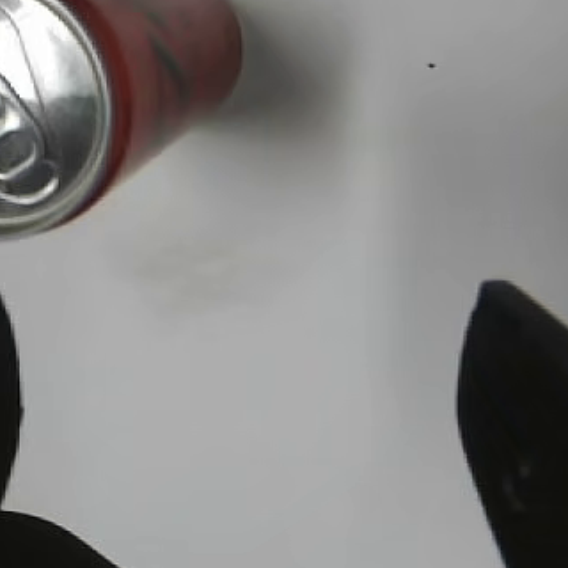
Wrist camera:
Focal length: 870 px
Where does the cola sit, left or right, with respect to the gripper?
Left
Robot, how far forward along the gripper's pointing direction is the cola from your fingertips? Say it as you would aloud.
Six centimetres
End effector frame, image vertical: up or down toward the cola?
Up
